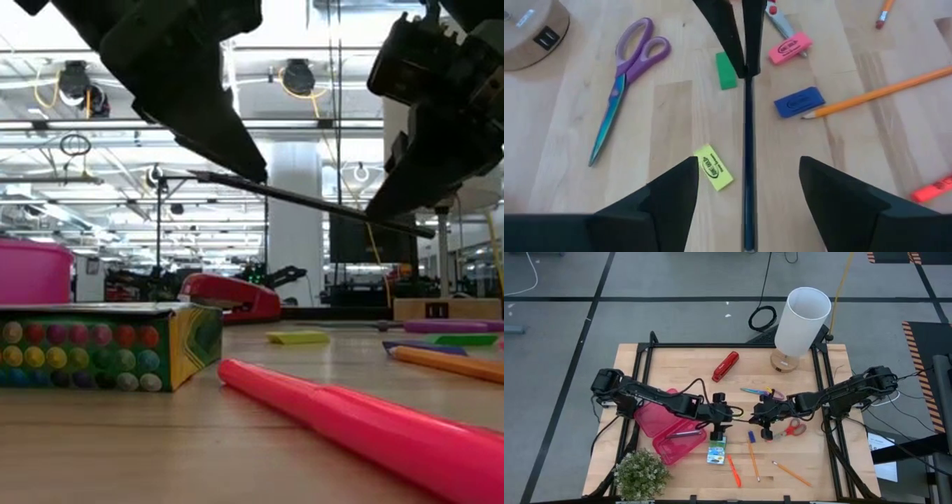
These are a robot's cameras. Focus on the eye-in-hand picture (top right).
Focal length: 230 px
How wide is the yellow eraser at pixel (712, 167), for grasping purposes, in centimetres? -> About 2.0 centimetres across.
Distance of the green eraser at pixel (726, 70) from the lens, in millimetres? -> I'd say 267 millimetres.
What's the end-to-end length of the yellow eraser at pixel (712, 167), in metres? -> It's 0.046 metres long.
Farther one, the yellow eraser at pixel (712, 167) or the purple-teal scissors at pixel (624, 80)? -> It would be the purple-teal scissors.
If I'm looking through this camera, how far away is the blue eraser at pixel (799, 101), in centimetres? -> Approximately 23.5 centimetres.
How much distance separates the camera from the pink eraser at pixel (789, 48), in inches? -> I'd say 10.2 inches.
